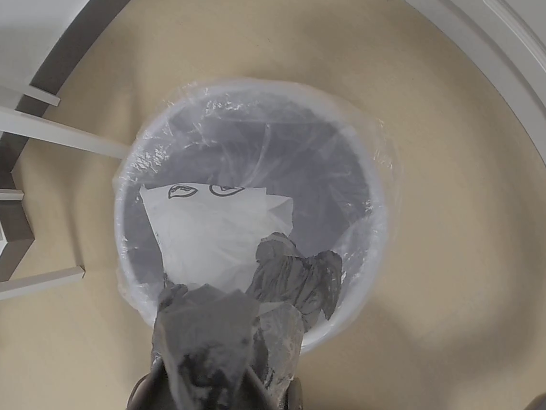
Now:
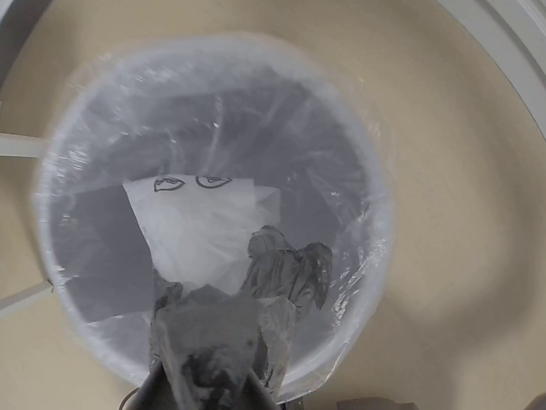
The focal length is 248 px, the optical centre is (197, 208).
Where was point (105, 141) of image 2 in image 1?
[180, 146]
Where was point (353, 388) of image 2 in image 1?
[351, 402]
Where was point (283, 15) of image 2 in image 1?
[324, 55]
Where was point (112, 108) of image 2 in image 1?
[190, 122]
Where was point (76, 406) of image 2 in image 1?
[81, 391]
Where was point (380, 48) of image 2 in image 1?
[406, 92]
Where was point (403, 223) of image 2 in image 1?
[413, 249]
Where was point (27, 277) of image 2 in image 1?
[59, 260]
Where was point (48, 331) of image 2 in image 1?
[71, 314]
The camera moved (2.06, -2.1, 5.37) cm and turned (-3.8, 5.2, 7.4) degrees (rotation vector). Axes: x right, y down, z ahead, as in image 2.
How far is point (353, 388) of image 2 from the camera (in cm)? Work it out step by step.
In image 1: (351, 402)
Lens distortion: too large to triangulate
Depth ≈ 33.6 cm
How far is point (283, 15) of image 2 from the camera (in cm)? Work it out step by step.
In image 1: (324, 55)
Lens distortion: too large to triangulate
Depth ≈ 31.4 cm
